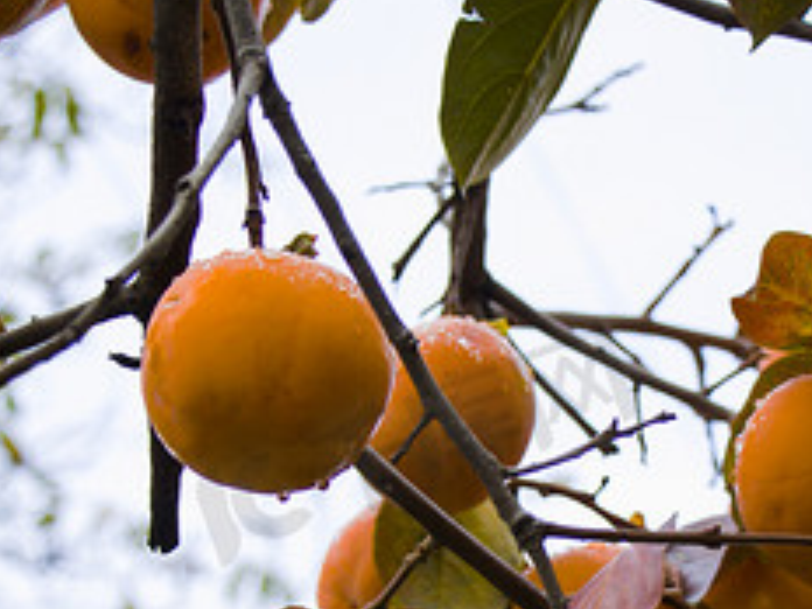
* **which nearer the point at column 428, row 565 vs the point at column 274, row 295:** The point at column 274, row 295.
* **estimated depth of the ripe persimmon at column 264, row 369:** 62 centimeters.
* **camera range gap the point at column 124, row 22 over the point at column 267, row 355:** 15 centimeters.
* **est. distance the point at column 124, row 22 to the ripe persimmon at column 264, row 369:** 20 centimeters.
* **dist the point at column 267, row 355 to the point at column 428, row 565:** 20 centimeters.
